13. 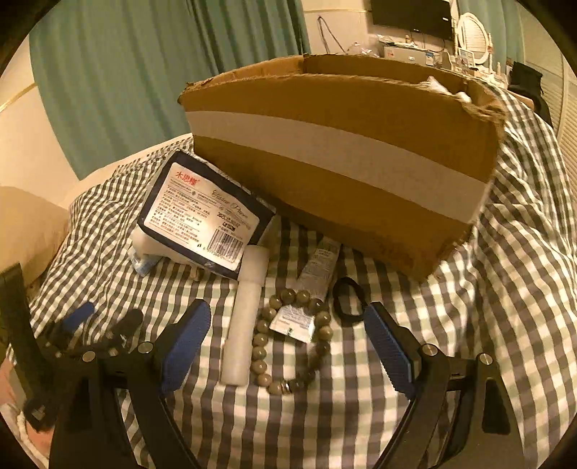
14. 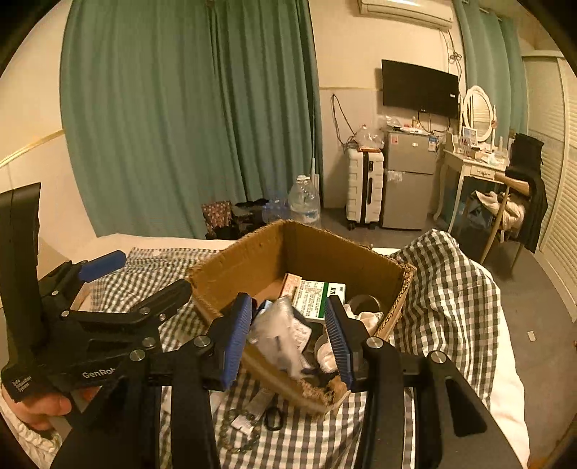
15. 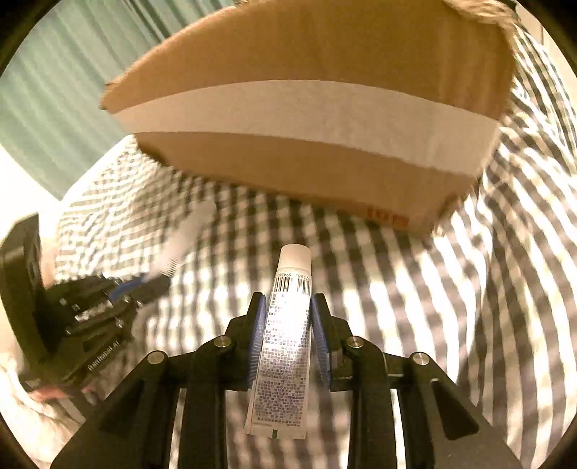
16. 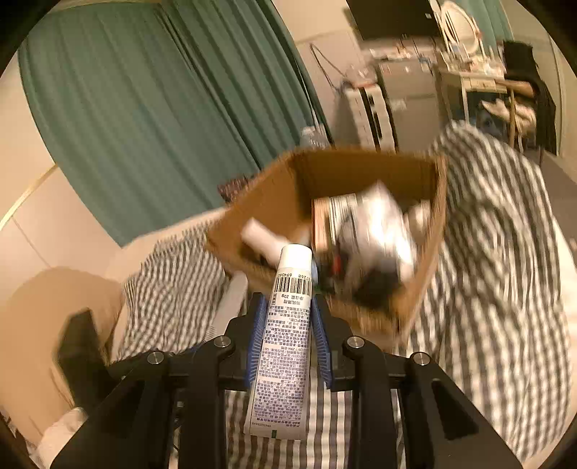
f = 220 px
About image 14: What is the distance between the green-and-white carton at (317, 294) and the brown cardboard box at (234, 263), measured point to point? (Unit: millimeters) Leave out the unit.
157
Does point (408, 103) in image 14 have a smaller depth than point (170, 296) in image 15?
No.
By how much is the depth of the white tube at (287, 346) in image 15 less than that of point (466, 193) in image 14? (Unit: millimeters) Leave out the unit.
1241
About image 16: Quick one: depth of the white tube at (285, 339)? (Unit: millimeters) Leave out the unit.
102
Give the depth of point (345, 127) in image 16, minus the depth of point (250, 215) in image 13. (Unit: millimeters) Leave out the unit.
1593
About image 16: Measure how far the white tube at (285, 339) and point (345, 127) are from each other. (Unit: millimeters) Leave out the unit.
2083
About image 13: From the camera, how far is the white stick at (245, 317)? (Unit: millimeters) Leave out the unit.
176
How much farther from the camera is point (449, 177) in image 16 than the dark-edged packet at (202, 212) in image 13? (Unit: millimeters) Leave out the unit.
76
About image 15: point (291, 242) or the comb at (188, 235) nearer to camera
point (291, 242)
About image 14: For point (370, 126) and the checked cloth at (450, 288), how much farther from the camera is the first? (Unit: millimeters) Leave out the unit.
1359
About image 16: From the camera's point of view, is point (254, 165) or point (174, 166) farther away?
point (254, 165)
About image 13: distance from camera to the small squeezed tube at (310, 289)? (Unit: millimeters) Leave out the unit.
185
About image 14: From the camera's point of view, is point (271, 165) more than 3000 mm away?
No.
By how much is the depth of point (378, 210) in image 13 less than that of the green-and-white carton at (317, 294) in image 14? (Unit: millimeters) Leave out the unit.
206
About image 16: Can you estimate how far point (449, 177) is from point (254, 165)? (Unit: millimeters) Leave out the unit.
2172
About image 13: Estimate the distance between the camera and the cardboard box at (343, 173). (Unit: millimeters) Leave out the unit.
134
